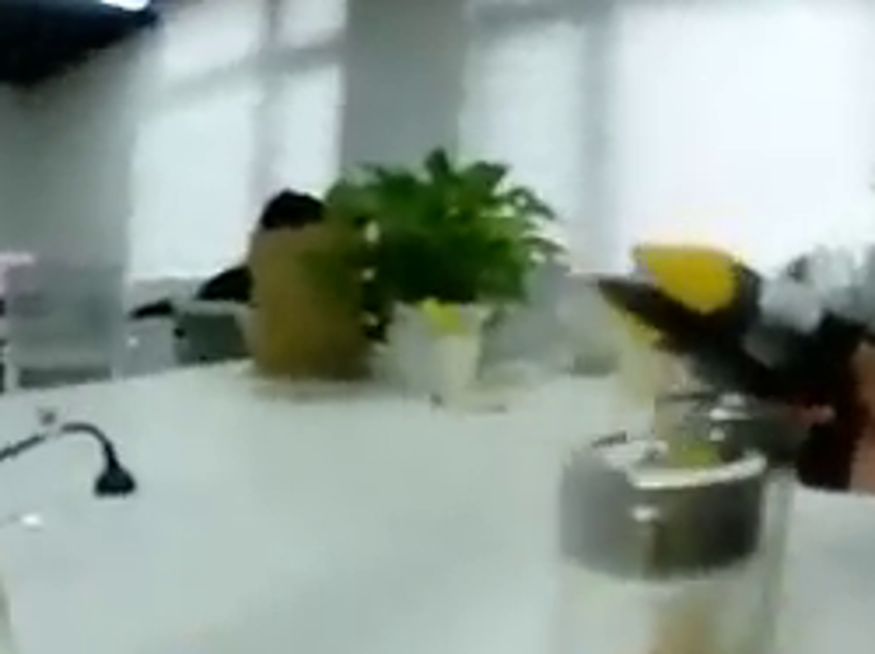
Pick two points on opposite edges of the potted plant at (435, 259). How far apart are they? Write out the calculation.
Actual size: about 33.1 cm
Endpoints: (335, 193), (504, 305)
Size in the image = sqrt((504 - 335)^2 + (305 - 193)^2) = 203 px
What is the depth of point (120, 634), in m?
0.298
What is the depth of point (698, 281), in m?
0.352
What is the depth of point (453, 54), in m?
2.929
